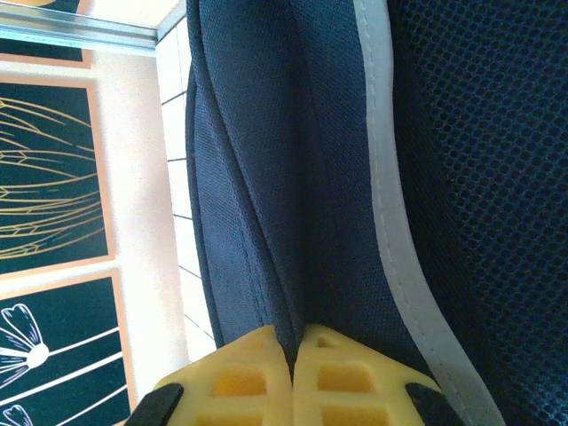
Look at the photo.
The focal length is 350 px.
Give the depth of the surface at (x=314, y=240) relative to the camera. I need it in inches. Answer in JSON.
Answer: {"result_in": 3.9}
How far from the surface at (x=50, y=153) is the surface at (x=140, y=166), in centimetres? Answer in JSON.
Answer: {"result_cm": 14.8}
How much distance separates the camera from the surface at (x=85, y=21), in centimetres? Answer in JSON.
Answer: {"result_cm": 57.9}
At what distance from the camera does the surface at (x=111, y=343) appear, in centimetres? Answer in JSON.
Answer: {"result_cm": 68.0}
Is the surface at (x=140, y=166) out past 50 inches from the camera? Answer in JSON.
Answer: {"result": false}
